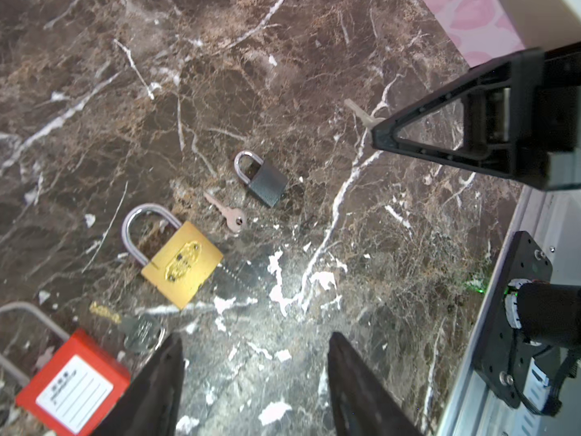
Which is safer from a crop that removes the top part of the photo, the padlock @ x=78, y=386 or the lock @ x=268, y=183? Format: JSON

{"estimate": "the padlock"}

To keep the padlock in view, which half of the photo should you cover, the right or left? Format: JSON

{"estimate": "right"}

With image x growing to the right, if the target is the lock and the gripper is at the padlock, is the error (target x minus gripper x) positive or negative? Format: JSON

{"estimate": "positive"}

